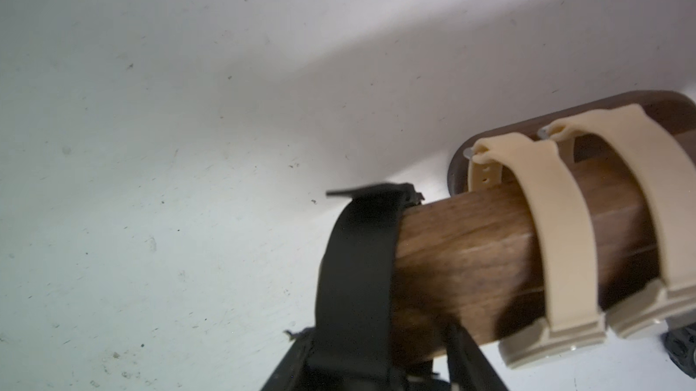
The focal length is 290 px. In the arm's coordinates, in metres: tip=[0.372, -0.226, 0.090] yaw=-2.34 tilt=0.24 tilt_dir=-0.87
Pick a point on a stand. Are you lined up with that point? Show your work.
Stand: at (467, 244)
Spot straight below the gripper: (387, 342)
Offset right in the image ≈ 0.021 m
Offset up in the image ≈ 0.036 m
Image right, in the arm's axes = (cos(yaw), sin(yaw)) = (cos(-2.34), sin(-2.34)) = (-0.696, -0.718)
Image up, in the arm's axes = (-sin(yaw), cos(yaw)) = (0.718, -0.696)
Move = offset right × image right + offset up × image up = 0.021 × (-0.696, -0.718) + 0.036 × (0.718, -0.696) = (0.011, -0.040) m
New position = tip + move = (0.372, -0.226) + (0.011, -0.040) = (0.383, -0.266) m
Length of the move = √(0.011² + (-0.040)²) = 0.041 m
Lined up (within 0.02 m)? 0.041 ≥ 0.02, so no
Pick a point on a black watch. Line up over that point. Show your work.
Black watch: at (358, 272)
Spot straight below the gripper: (387, 342)
Offset right in the image ≈ -0.008 m
Offset up in the image ≈ 0.028 m
Image right, in the arm's axes = (cos(yaw), sin(yaw)) = (cos(-2.34), sin(-2.34)) = (-0.696, -0.718)
Image up, in the arm's axes = (-sin(yaw), cos(yaw)) = (0.718, -0.696)
Move = offset right × image right + offset up × image up = -0.008 × (-0.696, -0.718) + 0.028 × (0.718, -0.696) = (0.026, -0.014) m
New position = tip + move = (0.372, -0.226) + (0.026, -0.014) = (0.398, -0.240) m
Length of the move = √(0.026² + (-0.014)²) = 0.030 m
Lined up to begin with (within 0.02 m)? 0.030 ≥ 0.02, so no
